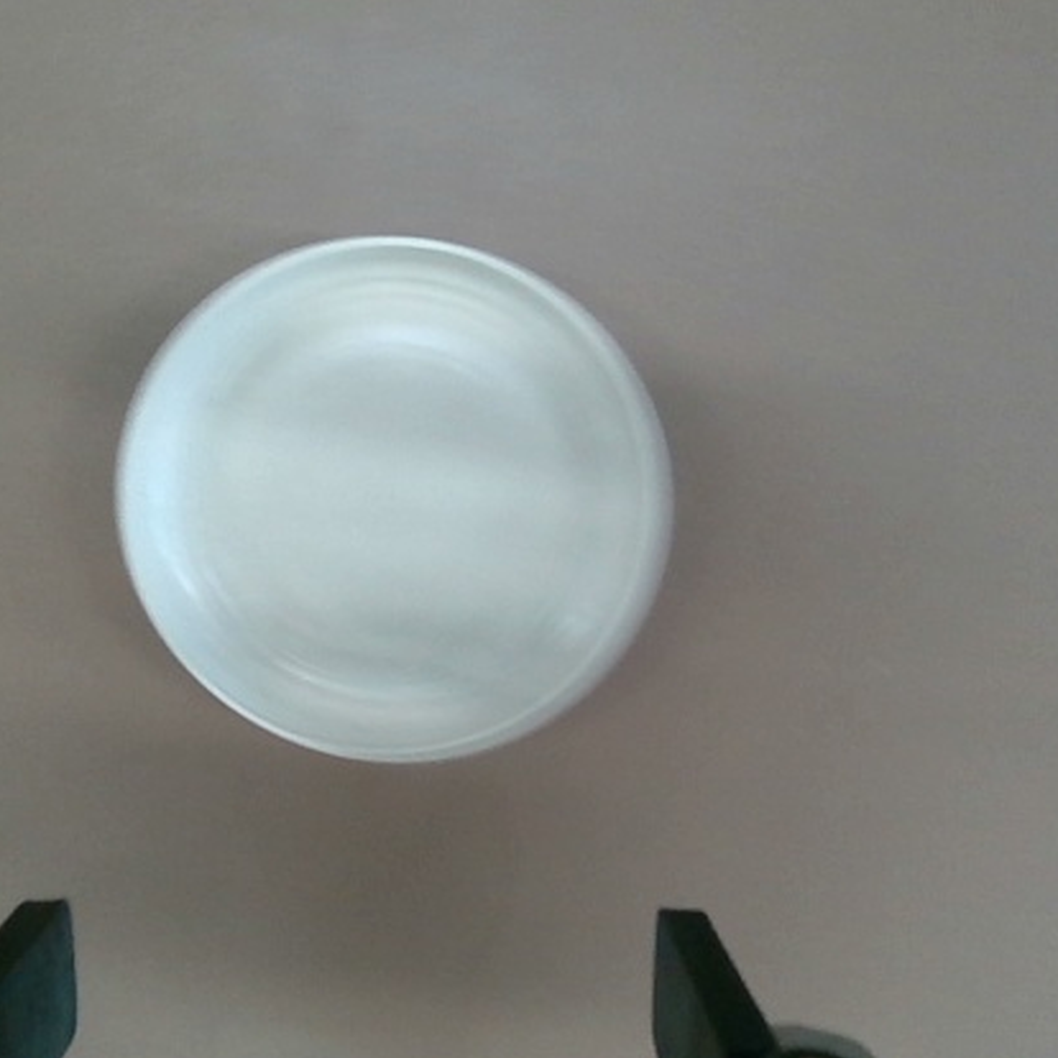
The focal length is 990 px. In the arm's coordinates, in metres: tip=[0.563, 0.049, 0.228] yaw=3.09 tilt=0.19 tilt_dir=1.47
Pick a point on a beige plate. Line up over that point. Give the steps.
Beige plate: at (394, 494)
Where the gripper would land: (409, 540)
Gap right in the image ≈ -0.005 m
Gap up in the image ≈ 0.018 m
Image right, in the arm's axes = (cos(yaw), sin(yaw)) = (cos(3.09), sin(3.09)) = (-0.999, 0.052)
Image up, in the arm's axes = (-sin(yaw), cos(yaw)) = (-0.052, -0.999)
Move = gap right * image right + gap up * image up = -0.005 * (-0.999, 0.052) + 0.018 * (-0.052, -0.999) = (0.004, -0.018) m
Target = tip + move = (0.563, 0.049) + (0.004, -0.018) = (0.567, 0.031) m
Length of the move = sqrt(0.004^2 + (-0.018)^2) = 0.018 m
Lined up to begin with (within 0.02 m)? 0.018 < 0.02, so yes
